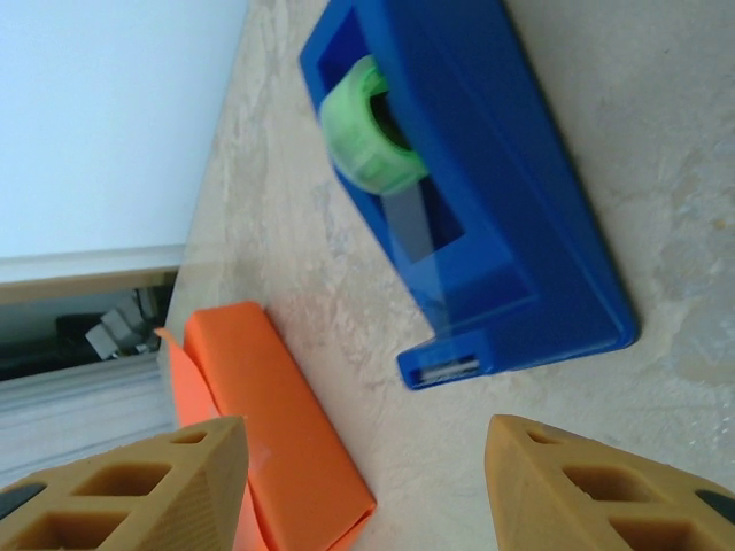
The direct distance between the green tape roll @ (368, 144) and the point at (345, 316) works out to 18.2 centimetres.
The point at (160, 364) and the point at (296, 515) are 73.7 centimetres apart.
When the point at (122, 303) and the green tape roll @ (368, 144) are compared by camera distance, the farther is the point at (122, 303).
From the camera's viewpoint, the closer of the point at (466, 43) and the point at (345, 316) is the point at (466, 43).
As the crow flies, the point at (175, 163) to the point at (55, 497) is 59.9 centimetres.
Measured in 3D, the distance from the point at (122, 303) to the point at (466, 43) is 316.7 centimetres.
